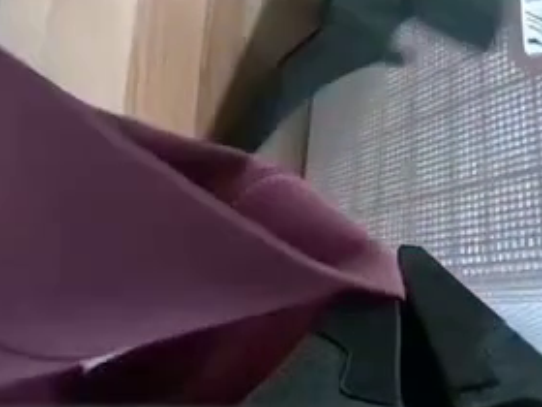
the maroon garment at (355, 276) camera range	92 mm
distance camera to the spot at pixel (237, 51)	380 mm
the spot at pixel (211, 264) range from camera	109 mm
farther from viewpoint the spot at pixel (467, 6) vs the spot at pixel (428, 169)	the spot at pixel (428, 169)
